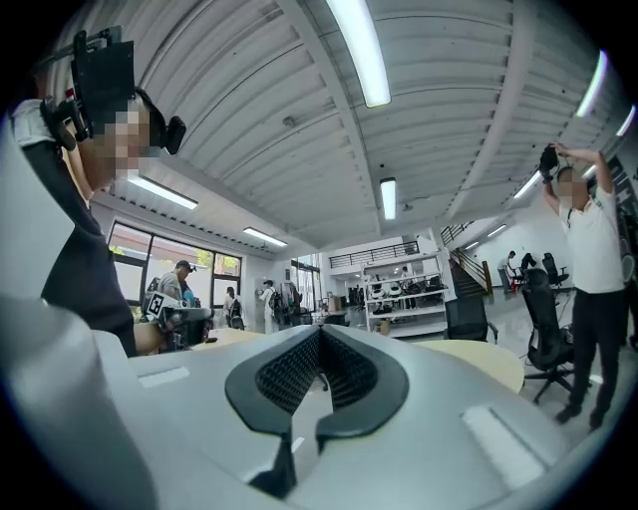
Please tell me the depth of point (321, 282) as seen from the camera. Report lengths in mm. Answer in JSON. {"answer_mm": 6893}
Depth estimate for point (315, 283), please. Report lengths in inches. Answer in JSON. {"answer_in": 269.1}
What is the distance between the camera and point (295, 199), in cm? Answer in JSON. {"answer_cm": 253.6}
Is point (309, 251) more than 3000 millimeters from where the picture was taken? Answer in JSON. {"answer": true}
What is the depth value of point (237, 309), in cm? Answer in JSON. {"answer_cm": 326.7}
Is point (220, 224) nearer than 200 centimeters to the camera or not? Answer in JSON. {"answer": false}
